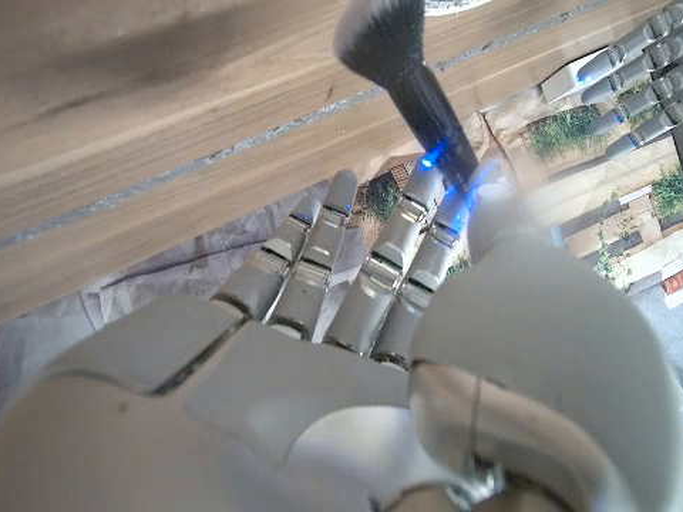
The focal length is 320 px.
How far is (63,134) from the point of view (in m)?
0.188

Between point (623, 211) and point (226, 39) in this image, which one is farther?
point (623, 211)

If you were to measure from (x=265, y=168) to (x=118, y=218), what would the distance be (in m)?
0.151

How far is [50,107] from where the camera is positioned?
168mm

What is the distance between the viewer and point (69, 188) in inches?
9.44

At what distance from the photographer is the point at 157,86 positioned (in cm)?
18.5

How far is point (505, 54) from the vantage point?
395mm

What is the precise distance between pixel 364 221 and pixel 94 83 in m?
0.431

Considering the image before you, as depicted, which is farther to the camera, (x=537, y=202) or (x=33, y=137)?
(x=537, y=202)

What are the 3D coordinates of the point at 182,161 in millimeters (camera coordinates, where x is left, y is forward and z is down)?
(131, 276, -72)

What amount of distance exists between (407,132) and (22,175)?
46.0 centimetres

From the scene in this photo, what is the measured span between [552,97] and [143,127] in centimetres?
76.1

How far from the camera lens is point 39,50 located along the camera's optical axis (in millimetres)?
139

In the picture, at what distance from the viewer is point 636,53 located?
25.0 centimetres

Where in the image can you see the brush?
(403, 77)

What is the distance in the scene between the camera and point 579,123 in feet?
2.198

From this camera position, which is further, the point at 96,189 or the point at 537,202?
the point at 537,202

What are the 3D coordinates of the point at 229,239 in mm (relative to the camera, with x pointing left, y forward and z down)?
(185, 546, -24)
